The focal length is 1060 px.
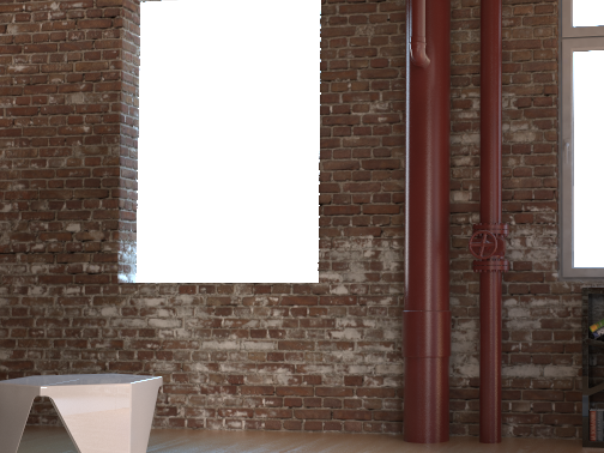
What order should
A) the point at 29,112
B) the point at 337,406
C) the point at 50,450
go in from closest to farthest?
the point at 50,450
the point at 337,406
the point at 29,112

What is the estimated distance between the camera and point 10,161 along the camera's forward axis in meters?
7.04

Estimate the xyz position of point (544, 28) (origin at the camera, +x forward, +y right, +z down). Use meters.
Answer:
(5.92, 1.37, -1.13)

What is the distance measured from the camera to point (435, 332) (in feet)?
18.8

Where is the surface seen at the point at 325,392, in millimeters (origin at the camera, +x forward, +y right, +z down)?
(6228, 146, 974)

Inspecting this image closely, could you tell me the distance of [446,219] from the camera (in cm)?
581

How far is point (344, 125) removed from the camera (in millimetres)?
6295

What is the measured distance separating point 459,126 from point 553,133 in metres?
0.54

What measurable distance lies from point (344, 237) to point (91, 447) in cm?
263

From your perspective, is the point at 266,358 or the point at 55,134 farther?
the point at 55,134

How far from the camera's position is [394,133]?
6.19 metres

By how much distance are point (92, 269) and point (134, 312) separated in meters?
0.39

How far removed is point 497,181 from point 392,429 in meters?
1.56

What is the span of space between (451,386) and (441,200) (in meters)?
1.08

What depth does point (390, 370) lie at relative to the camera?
20.0 ft

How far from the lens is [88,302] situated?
679 cm

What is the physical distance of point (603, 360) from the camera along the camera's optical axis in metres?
5.68

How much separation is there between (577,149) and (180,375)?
8.94 feet

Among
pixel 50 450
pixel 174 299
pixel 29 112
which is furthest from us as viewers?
pixel 29 112

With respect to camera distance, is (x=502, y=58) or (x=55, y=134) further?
(x=55, y=134)

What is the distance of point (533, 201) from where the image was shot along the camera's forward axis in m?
5.88

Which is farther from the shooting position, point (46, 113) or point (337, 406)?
point (46, 113)

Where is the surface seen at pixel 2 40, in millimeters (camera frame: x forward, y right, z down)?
(7111, -1878, -1183)
